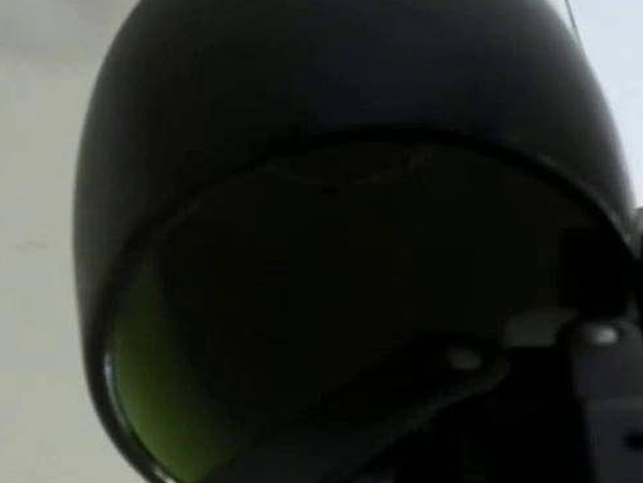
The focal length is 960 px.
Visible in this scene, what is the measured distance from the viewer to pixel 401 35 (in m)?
0.141

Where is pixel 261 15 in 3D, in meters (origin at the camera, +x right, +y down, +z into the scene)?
(-0.009, -0.034, 0.146)

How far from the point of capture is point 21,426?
466mm

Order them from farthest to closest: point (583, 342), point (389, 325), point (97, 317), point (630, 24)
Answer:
point (630, 24) > point (389, 325) > point (97, 317) > point (583, 342)

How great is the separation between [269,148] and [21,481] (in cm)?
40.8

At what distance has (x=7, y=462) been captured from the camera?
483 millimetres

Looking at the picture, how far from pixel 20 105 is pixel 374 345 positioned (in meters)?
0.198

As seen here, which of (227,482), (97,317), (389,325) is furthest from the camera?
(389,325)

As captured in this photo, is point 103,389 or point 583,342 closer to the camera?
point 583,342

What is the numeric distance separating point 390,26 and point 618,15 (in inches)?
21.03

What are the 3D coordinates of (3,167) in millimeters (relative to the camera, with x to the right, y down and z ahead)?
(-116, -28, 368)

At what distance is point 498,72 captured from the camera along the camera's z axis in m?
0.142

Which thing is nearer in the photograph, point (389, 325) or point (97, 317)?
point (97, 317)

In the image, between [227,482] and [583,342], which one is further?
[583,342]

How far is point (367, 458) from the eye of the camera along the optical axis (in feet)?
0.336

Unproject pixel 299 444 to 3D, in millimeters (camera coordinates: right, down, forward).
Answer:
(-2, 22, 106)

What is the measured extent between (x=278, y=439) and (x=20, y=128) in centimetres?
27.7

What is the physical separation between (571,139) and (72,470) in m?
0.397

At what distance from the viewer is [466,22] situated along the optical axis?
14.7 centimetres

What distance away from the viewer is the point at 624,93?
66.5 centimetres

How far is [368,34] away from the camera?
0.140 m

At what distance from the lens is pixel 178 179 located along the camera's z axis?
0.134 m

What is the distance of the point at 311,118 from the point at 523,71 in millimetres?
37
